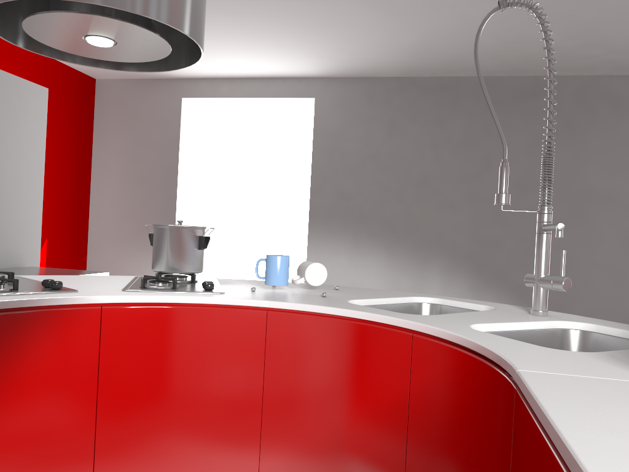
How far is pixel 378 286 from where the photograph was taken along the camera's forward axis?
519 cm

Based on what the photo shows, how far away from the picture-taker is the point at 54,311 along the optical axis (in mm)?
1409

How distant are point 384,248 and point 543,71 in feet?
6.89

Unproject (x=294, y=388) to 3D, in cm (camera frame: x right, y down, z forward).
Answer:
(-6, 43, 154)

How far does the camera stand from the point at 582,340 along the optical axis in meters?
1.45

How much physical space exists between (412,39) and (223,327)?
3.29 m

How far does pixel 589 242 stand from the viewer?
15.8 ft

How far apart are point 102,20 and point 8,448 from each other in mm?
1168

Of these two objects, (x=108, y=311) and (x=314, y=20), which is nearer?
(x=108, y=311)

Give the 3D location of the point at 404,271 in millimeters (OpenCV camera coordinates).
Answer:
(849, 339, 5142)

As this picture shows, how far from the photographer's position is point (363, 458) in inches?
56.0

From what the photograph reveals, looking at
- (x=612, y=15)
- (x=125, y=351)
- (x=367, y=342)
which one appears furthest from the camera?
(x=612, y=15)

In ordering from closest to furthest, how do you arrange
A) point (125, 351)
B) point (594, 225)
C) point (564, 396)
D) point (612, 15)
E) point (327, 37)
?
point (564, 396)
point (125, 351)
point (612, 15)
point (327, 37)
point (594, 225)

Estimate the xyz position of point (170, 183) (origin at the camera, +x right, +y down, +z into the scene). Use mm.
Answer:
(-1490, -543, 5633)

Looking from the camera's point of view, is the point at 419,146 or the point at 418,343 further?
the point at 419,146

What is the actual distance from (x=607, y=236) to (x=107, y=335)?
15.0 ft

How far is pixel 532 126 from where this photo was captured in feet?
16.1

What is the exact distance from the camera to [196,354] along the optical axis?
1574 mm

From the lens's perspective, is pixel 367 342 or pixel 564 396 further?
pixel 367 342

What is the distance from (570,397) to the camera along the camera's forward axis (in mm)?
725

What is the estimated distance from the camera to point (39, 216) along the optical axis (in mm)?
4653

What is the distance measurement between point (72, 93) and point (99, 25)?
4.33m

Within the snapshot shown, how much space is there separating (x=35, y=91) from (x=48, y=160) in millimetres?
819
